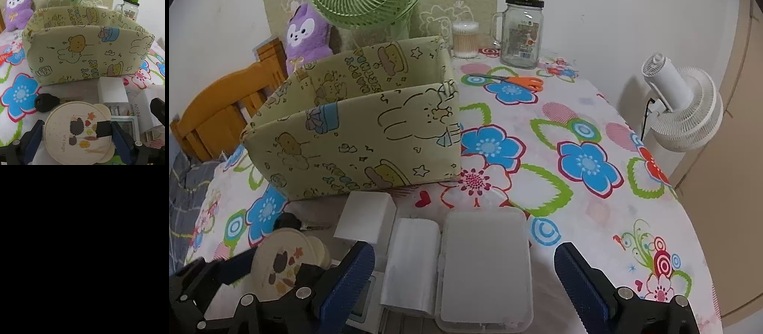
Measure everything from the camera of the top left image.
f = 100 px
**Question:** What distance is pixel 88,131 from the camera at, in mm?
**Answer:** 102 mm.

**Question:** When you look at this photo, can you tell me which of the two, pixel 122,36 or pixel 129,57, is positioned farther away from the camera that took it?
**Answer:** Pixel 129,57.

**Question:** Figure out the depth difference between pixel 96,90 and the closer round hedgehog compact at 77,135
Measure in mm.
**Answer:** 77 mm.

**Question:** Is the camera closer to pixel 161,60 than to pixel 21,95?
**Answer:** No.

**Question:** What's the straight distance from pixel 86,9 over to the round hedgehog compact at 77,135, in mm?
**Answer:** 260 mm.

